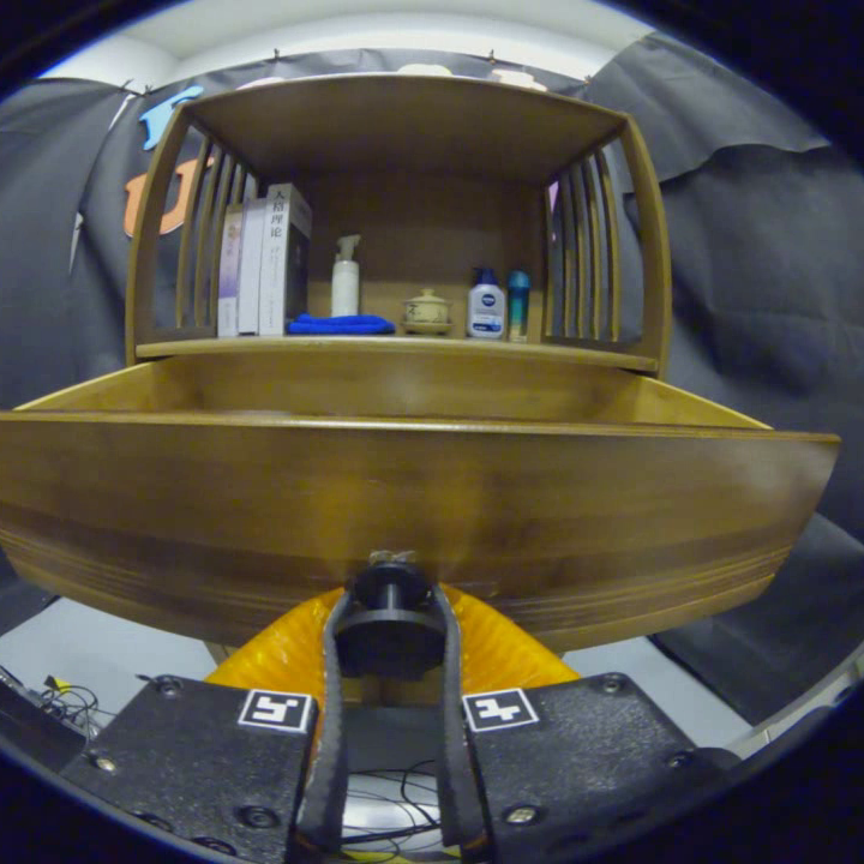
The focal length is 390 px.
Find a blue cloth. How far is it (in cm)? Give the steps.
Position in the image: (352, 325)
Edges: (289, 324), (393, 324)
Apparent size = 393 - 289 = 104 px
Actual size ~ 15.0 cm
Distance from the camera = focal length * actual size / apparent size = 390 * 15.0 / 104 = 56.2 cm
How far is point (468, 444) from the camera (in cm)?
14.0
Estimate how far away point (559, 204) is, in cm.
52.4
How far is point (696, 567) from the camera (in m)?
0.164
